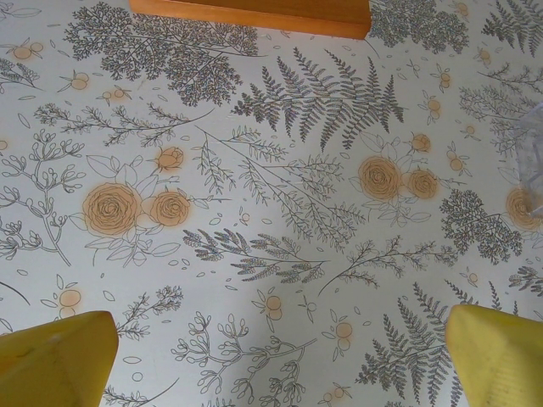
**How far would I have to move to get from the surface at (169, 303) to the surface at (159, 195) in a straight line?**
8.0 cm

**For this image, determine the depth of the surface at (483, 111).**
32.6 cm

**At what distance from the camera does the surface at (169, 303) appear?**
23.2 cm

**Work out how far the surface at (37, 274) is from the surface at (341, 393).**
22.9 cm

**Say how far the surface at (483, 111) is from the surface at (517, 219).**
11.0 cm

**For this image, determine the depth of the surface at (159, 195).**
24.8 cm

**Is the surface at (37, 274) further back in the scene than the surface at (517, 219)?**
Nope

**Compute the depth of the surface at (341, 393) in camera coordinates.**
24.0 cm

